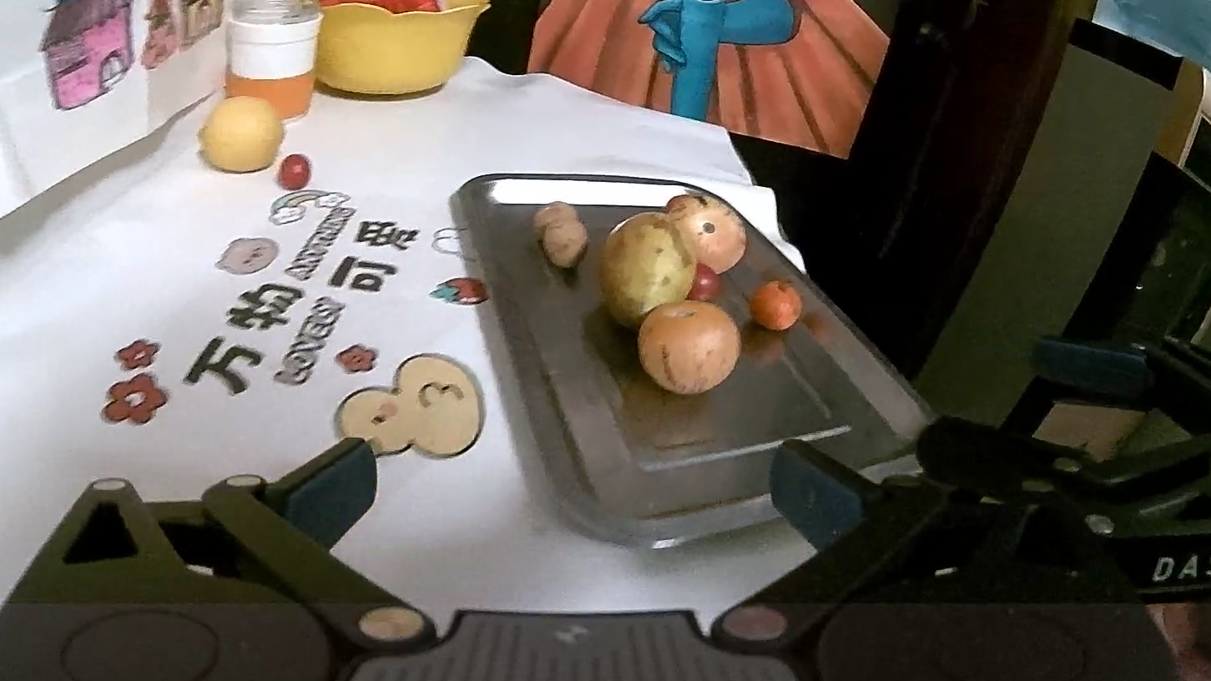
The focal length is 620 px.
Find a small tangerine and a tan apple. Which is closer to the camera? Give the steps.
Small tangerine: at (774, 305), depth ≈ 34.2 cm
Tan apple: at (689, 346), depth ≈ 27.2 cm
Depths: 27.2 < 34.2
Answer: tan apple
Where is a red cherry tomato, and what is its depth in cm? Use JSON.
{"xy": [295, 171], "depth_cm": 38.7}
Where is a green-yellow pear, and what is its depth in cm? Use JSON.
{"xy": [645, 267], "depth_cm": 31.3}
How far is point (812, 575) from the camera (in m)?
0.069
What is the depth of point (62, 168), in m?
0.266
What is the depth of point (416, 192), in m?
0.426
